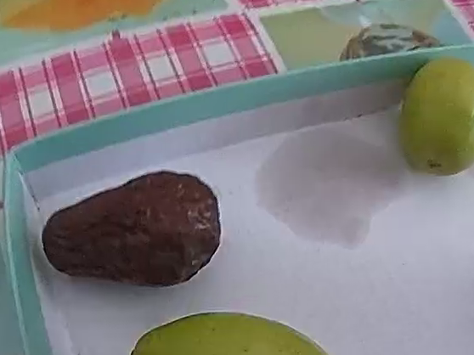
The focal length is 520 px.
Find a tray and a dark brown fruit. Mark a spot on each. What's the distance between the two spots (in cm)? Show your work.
Tray: pixel (426, 278), depth ≈ 18.4 cm
Dark brown fruit: pixel (152, 228), depth ≈ 15.0 cm
Gap in the image plane ≈ 9.7 cm
Depth gap = 18.4 - 15.0 = 3.4 cm
Distance = sqrt(gap in the image plane^2 + depth gap^2) = sqrt(9.7^2 + 3.4^2) = 10.3 cm
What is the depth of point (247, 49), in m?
0.22
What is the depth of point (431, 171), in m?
0.20
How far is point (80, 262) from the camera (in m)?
0.16
